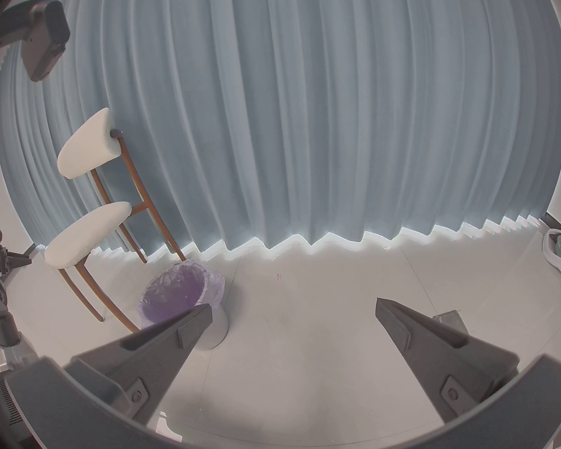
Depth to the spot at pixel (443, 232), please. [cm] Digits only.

78.6

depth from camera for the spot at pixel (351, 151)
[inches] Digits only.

24.0

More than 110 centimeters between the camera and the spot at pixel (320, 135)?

No

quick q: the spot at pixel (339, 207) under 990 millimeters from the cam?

Yes

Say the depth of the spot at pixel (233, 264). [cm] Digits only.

88.4

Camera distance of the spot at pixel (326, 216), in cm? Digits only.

83.5

